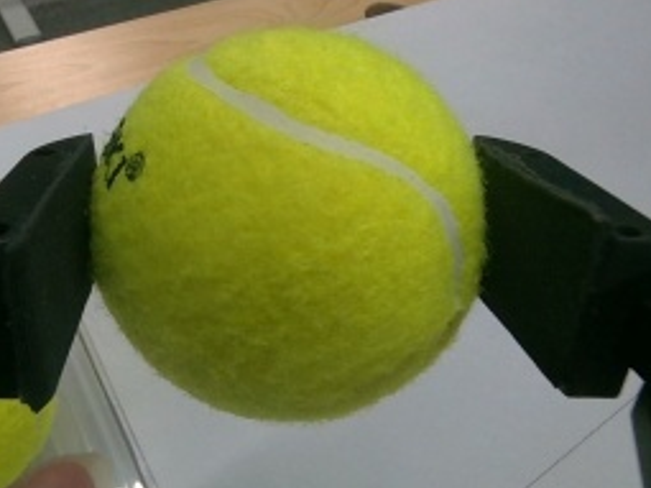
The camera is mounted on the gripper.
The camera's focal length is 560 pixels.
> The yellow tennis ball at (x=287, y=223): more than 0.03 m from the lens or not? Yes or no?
Yes
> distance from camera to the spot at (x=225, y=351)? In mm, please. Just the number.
85
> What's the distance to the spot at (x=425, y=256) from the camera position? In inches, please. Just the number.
3
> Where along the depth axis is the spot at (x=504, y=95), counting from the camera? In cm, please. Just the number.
41
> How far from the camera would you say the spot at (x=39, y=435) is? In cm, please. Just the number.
18
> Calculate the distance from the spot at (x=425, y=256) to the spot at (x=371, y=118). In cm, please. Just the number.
2
